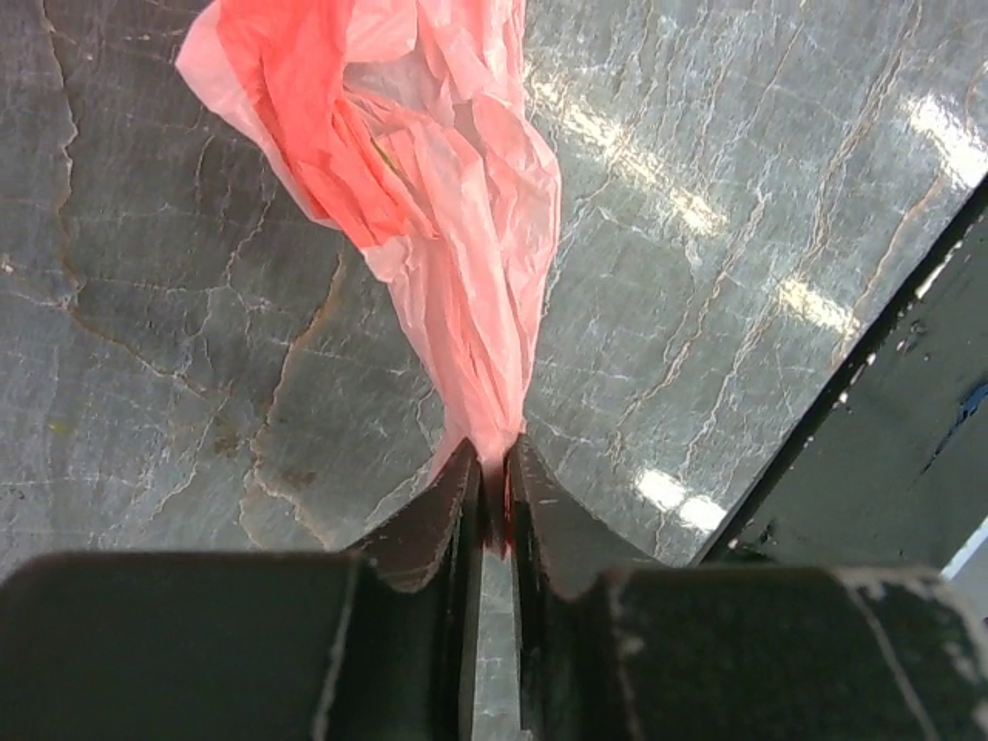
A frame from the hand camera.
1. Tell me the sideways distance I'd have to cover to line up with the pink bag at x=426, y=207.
0.014 metres left
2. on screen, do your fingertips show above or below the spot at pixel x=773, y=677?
above
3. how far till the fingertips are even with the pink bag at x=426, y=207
0.024 metres
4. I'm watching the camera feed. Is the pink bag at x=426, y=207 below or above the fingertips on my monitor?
above
